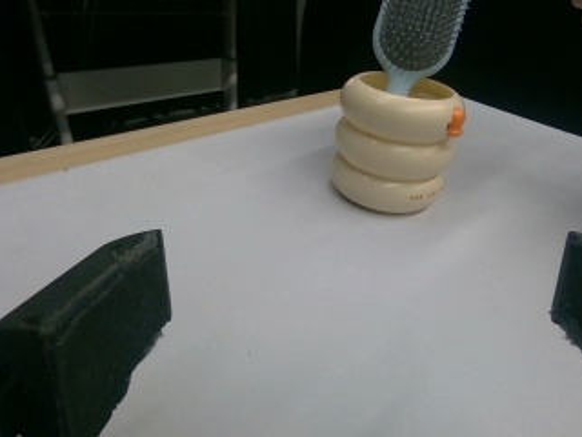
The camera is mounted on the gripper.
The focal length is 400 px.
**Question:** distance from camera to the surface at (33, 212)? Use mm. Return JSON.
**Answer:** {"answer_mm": 304}

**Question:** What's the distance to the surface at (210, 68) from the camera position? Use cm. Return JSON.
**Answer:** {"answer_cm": 185.3}

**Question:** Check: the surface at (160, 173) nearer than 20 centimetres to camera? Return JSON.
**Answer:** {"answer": false}

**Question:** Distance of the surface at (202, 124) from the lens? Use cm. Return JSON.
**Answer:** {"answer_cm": 52.0}

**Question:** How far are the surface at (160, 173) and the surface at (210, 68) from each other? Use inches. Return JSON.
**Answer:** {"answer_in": 64.7}

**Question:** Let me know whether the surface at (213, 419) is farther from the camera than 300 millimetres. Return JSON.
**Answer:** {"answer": false}

